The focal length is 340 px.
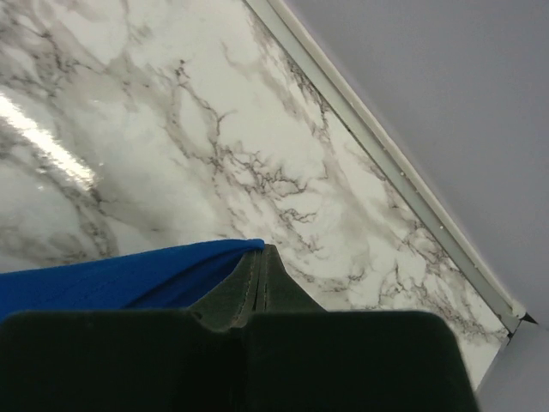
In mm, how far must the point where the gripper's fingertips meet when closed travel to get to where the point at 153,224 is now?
140

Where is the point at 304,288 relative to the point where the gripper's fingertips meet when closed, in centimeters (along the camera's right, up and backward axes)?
(3.1, -5.3, -15.5)

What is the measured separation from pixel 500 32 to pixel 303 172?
0.17 m

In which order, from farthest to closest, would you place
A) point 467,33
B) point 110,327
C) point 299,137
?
1. point 299,137
2. point 467,33
3. point 110,327

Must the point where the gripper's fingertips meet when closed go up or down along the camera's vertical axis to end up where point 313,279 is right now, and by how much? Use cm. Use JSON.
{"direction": "down", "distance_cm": 4.5}

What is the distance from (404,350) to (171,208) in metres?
0.25

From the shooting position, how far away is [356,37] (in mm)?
291

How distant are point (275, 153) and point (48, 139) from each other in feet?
0.56

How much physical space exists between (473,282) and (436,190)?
4.71 inches

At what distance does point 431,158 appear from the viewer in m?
0.34

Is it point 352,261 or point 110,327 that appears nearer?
point 110,327

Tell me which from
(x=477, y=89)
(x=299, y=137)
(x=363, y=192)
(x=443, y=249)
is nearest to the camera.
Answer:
(x=477, y=89)

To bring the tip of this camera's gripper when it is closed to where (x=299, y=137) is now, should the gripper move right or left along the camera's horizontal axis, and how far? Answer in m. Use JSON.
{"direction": "right", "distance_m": 0.027}

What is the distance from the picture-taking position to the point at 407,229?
349mm

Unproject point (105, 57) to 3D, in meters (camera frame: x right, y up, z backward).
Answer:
(-0.128, 0.111, -0.247)

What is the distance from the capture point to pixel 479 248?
386mm

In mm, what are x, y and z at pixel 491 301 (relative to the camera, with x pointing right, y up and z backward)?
(254, -111, -395)

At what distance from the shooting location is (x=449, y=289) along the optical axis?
1.209ft

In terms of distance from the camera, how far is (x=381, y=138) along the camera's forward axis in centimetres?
34.1

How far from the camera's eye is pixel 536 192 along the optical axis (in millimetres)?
288

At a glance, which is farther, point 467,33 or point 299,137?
point 299,137

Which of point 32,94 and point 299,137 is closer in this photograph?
point 32,94

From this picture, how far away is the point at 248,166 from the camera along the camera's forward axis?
11.30 inches

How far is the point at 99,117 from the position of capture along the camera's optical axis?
0.24 m

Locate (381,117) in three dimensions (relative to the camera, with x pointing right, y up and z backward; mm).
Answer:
(105, 91, -338)

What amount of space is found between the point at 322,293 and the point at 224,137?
16.5 centimetres

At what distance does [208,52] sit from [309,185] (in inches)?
5.56
